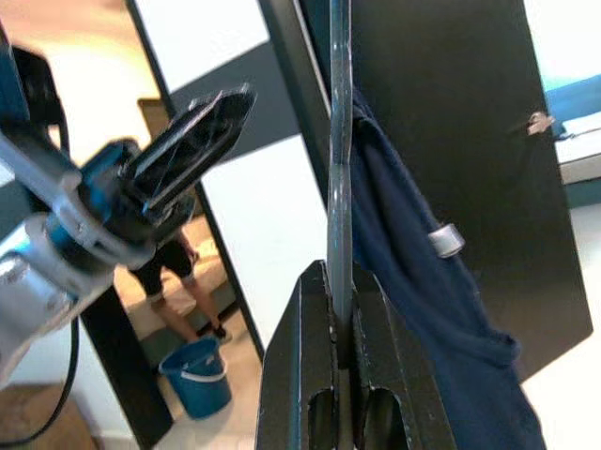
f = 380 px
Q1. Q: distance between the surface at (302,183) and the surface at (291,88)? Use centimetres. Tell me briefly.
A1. Taking depth into account, the surface at (302,183) and the surface at (291,88) are 23.2 centimetres apart.

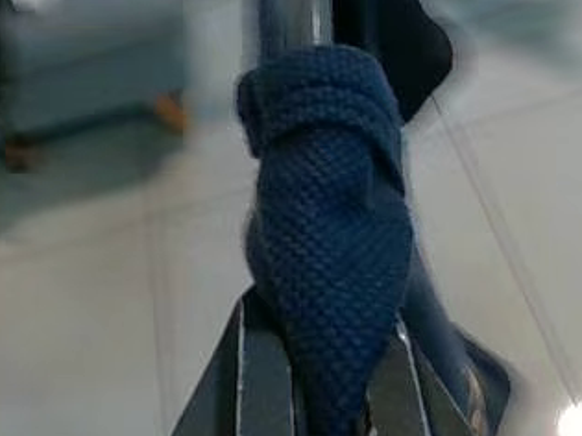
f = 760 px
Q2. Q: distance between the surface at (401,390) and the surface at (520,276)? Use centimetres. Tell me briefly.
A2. Taking depth into account, the surface at (401,390) and the surface at (520,276) are 109.2 centimetres apart.

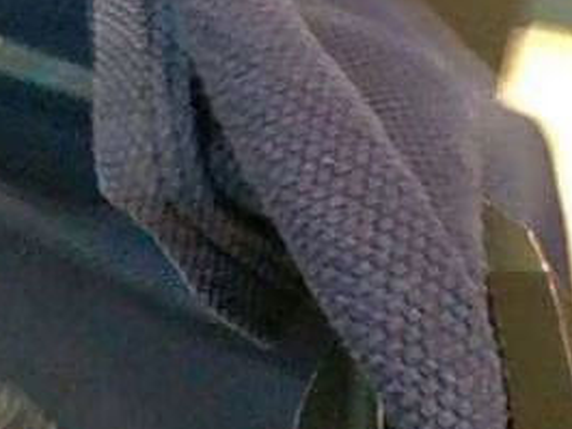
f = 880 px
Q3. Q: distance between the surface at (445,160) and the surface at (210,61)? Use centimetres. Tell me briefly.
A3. Taking depth into account, the surface at (445,160) and the surface at (210,61) are 2.3 centimetres apart.

